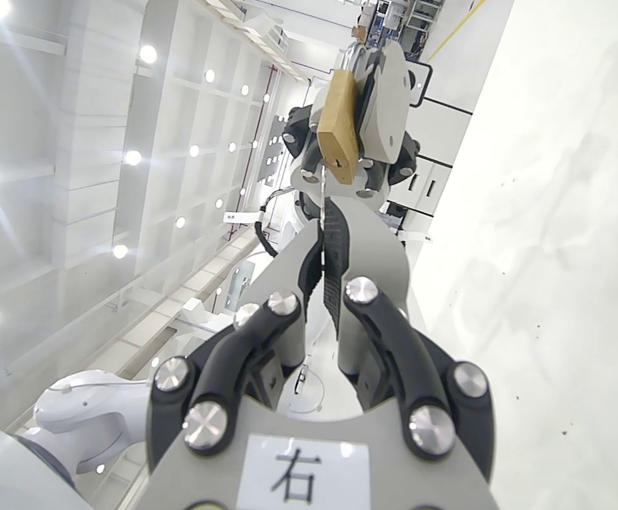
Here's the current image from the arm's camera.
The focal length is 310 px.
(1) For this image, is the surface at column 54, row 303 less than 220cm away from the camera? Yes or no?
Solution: No
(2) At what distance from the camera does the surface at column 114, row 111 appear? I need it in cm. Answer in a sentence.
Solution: The depth of the surface at column 114, row 111 is 363.0cm.
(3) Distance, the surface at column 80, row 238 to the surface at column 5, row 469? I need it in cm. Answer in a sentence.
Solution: Measured point to point, the surface at column 80, row 238 and the surface at column 5, row 469 are 451.2cm apart.
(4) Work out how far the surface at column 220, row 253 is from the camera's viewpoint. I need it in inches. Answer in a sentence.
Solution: Along the camera's viewing axis, the surface at column 220, row 253 is 291.0in out.
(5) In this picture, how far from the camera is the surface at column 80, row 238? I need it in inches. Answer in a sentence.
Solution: Measured from the camera, the surface at column 80, row 238 is 155.1in away.
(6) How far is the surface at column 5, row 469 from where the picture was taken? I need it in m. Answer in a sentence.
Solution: The camera is separated from the surface at column 5, row 469 by 0.325m.
